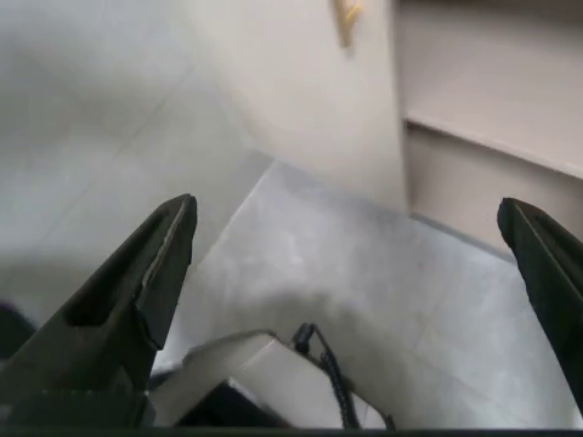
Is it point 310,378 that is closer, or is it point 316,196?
point 310,378

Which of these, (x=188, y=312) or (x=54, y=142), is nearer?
(x=54, y=142)

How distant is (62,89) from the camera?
60.6cm

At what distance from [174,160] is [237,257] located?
32.8cm

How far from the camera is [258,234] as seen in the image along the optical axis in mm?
1051

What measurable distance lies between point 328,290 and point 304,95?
1.660 feet

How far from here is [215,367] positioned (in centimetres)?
68.1

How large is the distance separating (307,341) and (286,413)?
0.766ft

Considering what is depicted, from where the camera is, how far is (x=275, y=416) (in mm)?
610

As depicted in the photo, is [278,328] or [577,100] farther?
[278,328]

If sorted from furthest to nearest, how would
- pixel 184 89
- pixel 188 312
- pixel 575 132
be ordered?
pixel 188 312, pixel 184 89, pixel 575 132

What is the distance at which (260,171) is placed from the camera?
1029mm

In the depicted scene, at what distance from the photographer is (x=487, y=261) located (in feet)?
2.652

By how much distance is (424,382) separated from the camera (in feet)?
2.511

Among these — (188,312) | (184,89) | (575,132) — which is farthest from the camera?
(188,312)

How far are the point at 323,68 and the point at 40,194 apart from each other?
0.486 metres

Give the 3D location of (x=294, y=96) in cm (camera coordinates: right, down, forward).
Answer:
(0.6, -17.6, 57.5)

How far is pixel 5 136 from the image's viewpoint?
22.86 inches

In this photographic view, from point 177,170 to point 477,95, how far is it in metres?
0.575

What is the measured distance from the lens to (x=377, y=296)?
0.876m

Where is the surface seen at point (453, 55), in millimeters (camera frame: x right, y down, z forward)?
(259, -260, 612)

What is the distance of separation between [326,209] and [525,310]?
502 mm

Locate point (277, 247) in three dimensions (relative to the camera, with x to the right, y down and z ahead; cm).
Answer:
(-3.2, 7.3, 101.9)
